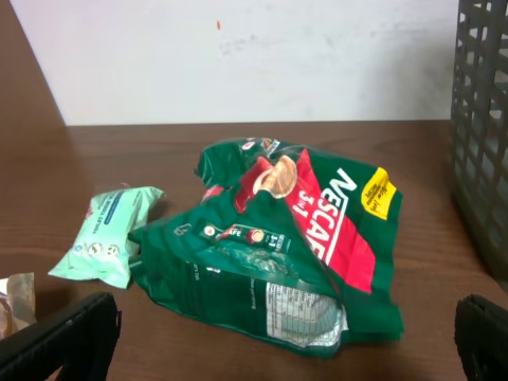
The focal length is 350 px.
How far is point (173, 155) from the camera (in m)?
0.548
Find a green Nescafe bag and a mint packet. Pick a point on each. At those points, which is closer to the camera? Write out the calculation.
Green Nescafe bag: at (267, 264), depth ≈ 23.3 cm
Mint packet: at (95, 259), depth ≈ 32.6 cm
Compare the depths: 23.3 < 32.6
Closer: green Nescafe bag
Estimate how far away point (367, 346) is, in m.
0.259
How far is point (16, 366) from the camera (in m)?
0.062
